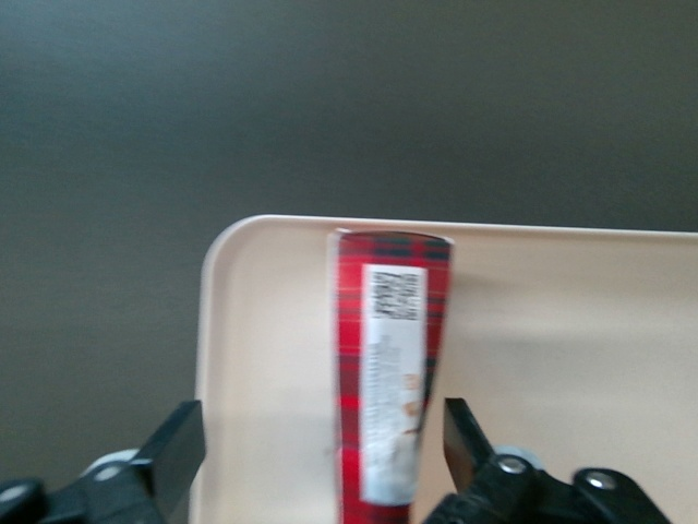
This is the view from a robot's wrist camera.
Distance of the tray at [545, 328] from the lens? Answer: 9.5 inches
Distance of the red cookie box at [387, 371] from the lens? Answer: 5.3 inches
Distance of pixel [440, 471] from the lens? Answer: 9.2 inches
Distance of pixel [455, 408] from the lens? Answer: 5.4 inches
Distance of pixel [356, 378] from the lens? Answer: 5.3 inches
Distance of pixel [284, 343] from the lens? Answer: 9.1 inches
